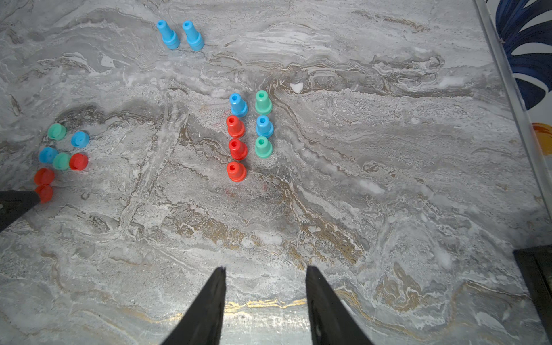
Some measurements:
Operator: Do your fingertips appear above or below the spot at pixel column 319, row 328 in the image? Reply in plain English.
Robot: The fingertips appear above the spot at pixel column 319, row 328 in the image.
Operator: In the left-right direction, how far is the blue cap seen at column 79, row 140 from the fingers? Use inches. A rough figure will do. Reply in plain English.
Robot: Lining my fingers up with the blue cap seen at column 79, row 140 takes a sideways move of 12 in left.
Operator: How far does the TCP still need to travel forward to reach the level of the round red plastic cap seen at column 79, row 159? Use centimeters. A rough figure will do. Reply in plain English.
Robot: In the pointing direction, the distance still to close between the jaws and the round red plastic cap seen at column 79, row 159 is 22 cm.
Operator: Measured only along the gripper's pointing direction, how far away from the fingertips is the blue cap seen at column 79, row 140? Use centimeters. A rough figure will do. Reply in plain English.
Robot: The remaining forward travel before the fingers are even with the blue cap seen at column 79, row 140 is 24 cm.
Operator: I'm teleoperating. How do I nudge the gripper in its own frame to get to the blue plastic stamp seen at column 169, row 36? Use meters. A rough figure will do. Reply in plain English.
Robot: The hand-frame displacement from the fingertips to the blue plastic stamp seen at column 169, row 36 is 0.17 m left, 0.13 m up and 0.33 m forward.
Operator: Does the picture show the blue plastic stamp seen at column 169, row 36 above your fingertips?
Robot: Yes.
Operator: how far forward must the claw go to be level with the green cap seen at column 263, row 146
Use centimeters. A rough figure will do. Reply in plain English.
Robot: Along where the gripper points, the separation between its tips and the green cap seen at column 263, row 146 is 18 cm.
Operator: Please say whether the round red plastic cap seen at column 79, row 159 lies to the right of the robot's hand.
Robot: no
